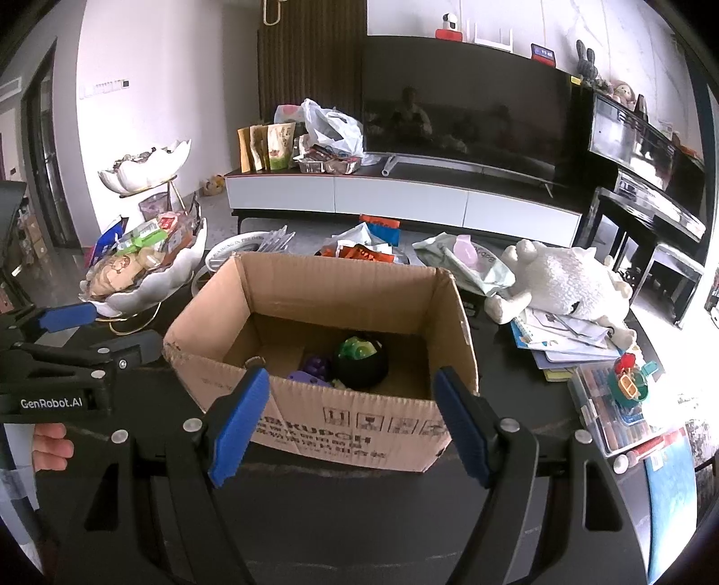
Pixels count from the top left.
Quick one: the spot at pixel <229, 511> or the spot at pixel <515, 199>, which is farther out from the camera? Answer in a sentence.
I think the spot at pixel <515, 199>.
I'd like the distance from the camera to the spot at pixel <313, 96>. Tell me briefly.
Looks like 1.330 meters.
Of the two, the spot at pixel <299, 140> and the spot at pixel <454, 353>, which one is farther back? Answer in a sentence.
The more distant is the spot at pixel <299, 140>.
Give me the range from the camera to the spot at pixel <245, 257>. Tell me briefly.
Roughly 0.279 meters.
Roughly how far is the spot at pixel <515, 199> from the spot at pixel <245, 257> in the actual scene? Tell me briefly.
About 1.267 meters, straight-line.
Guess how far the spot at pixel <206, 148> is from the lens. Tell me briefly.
Looks like 2.336 meters.
